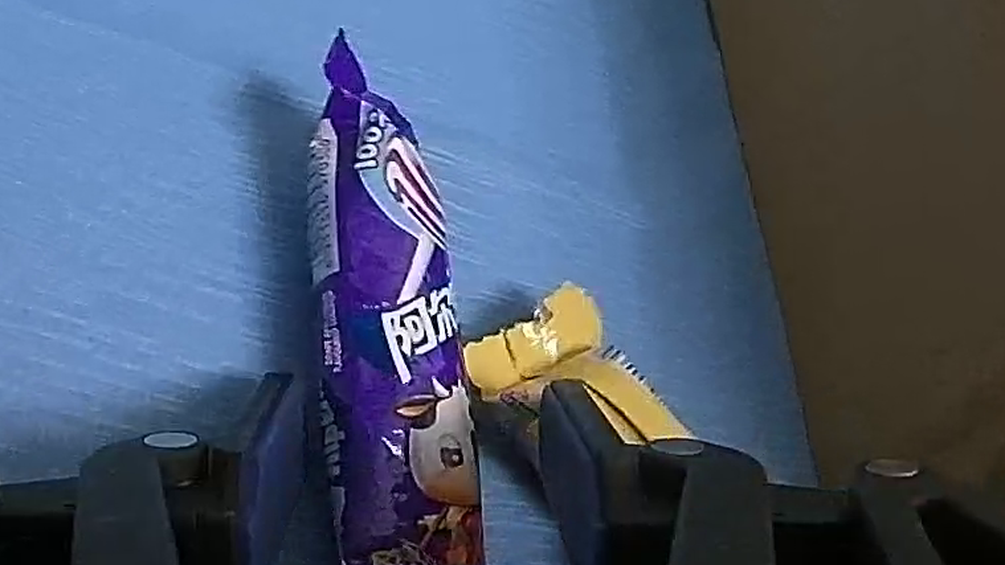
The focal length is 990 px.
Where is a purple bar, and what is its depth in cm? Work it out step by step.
Location: (397, 380)
Edge pixels: (318, 360), (463, 345)
Span in the image = sqrt((463 - 318)^2 + (360 - 345)^2) = 146 px
True span ≈ 2.4 cm
Distance = focal length * true span / span in the image = 990 * 2.4 / 146 = 16.3 cm
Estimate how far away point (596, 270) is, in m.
0.23
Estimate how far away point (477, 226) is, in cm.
22.4
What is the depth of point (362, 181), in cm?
16.8
